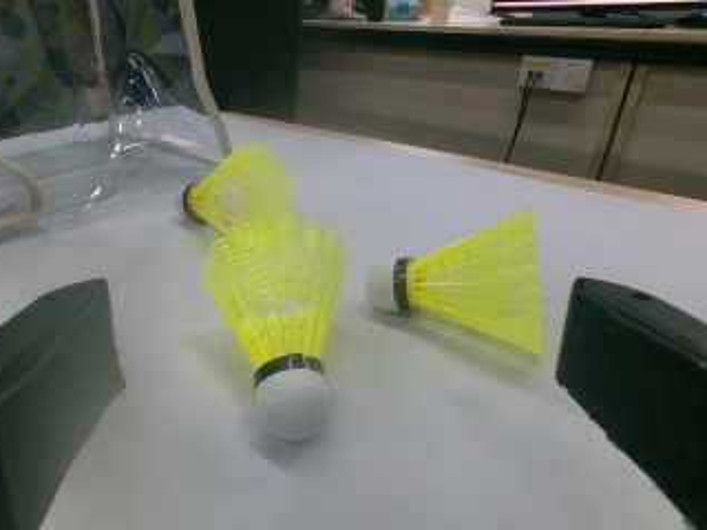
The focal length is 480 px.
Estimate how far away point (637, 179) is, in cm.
122.5
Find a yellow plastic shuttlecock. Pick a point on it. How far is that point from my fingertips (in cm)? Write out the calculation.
Where the fingertips would meet: pixel (331, 292), depth ≈ 11.2 cm
Yellow plastic shuttlecock: pixel (467, 283), depth ≈ 20.4 cm
Forward = object depth - fingertip depth = 20.4 - 11.2 = 9.2 cm
Right of the fingertips ≈ 6.5 cm
Down from the fingertips ≈ 0.2 cm
Distance = sqrt(forward^2 + right^2 + down^2) = sqrt(9.2^2 + 6.5^2 + 0.2^2) = 11.3 cm
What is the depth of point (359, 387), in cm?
19.6
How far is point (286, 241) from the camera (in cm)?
19.2
